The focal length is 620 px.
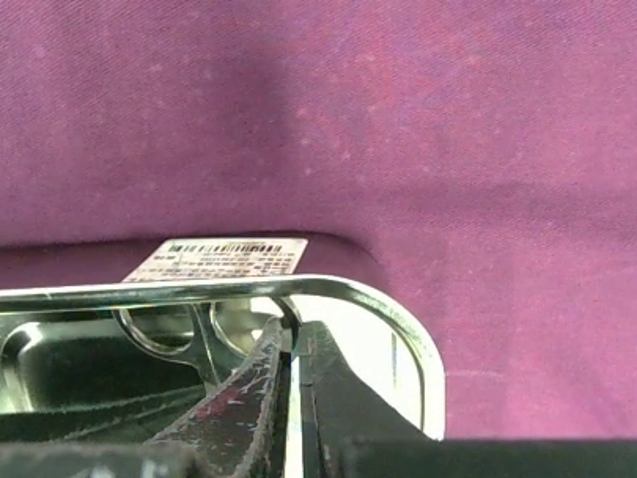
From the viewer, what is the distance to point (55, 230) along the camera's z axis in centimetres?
16.9

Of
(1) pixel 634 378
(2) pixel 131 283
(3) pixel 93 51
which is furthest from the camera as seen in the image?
(1) pixel 634 378

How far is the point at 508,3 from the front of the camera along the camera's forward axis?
0.482 feet

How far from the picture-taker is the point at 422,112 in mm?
157

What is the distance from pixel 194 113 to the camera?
15.7 cm

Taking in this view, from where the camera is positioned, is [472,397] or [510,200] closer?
[510,200]

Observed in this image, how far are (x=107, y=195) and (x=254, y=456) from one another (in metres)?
0.11

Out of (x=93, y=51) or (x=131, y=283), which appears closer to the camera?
(x=131, y=283)

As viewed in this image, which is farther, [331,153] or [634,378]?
[634,378]

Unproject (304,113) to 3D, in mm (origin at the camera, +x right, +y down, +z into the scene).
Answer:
(-4, -32, 157)

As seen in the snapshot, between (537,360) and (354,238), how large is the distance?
0.224 ft

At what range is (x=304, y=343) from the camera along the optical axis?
0.13 metres

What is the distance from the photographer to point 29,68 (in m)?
0.15

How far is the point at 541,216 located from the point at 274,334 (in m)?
0.08

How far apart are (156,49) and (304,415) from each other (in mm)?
102

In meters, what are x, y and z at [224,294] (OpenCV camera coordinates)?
(-0.020, 0.012, 0.130)

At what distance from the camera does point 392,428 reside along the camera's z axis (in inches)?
3.32

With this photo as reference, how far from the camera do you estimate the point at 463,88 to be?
15.4 centimetres

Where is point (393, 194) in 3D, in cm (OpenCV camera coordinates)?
(2.0, -1.2, 16.5)

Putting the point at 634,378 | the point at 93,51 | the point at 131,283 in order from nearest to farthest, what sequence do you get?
the point at 131,283 → the point at 93,51 → the point at 634,378

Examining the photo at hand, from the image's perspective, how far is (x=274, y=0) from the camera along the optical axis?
0.481 ft

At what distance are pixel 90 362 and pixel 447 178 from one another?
0.379 feet
